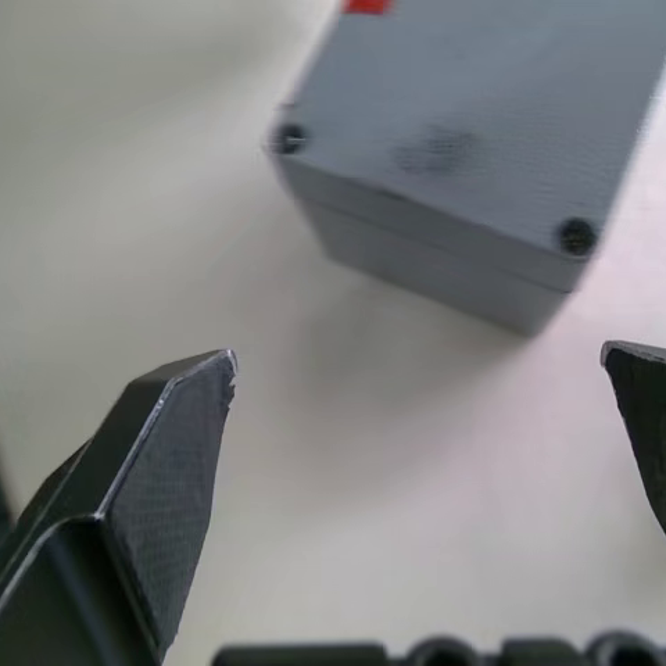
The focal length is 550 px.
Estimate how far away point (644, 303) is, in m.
0.150
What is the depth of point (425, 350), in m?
0.156
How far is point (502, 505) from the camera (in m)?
0.138
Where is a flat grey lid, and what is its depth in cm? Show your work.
Position in the image: (494, 120)
Edges: (335, 28), (637, 134)
Span in pixels = √((637 - 335)² + (134 - 28)²) = 320 px
Real span ≈ 6.7 cm
Distance from the camera = focal length × real span / span in pixels = 550 × 6.7 / 320 = 11.5 cm
